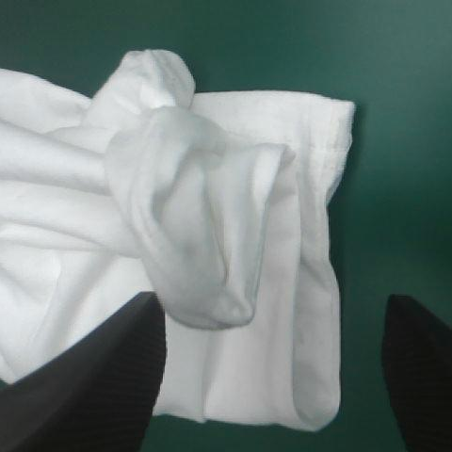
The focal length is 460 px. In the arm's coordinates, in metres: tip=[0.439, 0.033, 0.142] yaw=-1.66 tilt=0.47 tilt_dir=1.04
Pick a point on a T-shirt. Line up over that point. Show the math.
T-shirt: at (64, 188)
Where the gripper would land: (333, 271)
Error right in the image ≈ -0.092 m
Error up in the image ≈ 0.028 m
Image right, in the arm's axes = (cos(yaw), sin(yaw)) = (cos(-1.66), sin(-1.66)) = (-0.089, -0.996)
Image up, in the arm's axes = (-sin(yaw), cos(yaw)) = (0.996, -0.089)
Move = error right × image right + error up × image up = -0.092 × (-0.089, -0.996) + 0.028 × (0.996, -0.089) = (0.036, 0.089) m
Goal = tip + move = (0.439, 0.033) + (0.036, 0.089) = (0.475, 0.122) m
Distance to move = √(0.036² + 0.089²) = 0.096 m
Lined up before the move (within 0.02 m)? 0.096 ≥ 0.02, so no
